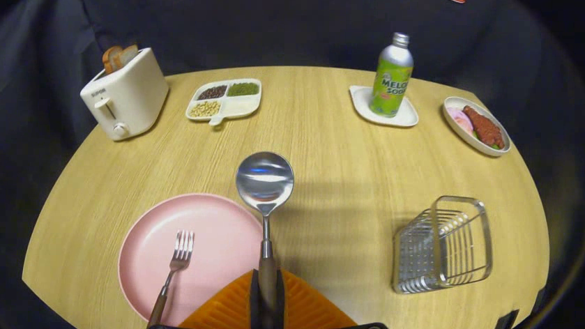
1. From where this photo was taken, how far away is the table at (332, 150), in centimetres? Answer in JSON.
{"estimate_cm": 37.3}
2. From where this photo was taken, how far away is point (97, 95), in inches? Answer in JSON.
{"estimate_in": 11.5}
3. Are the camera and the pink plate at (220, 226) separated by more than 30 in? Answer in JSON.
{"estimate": false}
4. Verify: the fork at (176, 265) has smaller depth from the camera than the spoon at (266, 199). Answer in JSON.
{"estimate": false}
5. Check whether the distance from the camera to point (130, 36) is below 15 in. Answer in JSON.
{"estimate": false}
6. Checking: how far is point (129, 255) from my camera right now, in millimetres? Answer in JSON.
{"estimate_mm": 222}
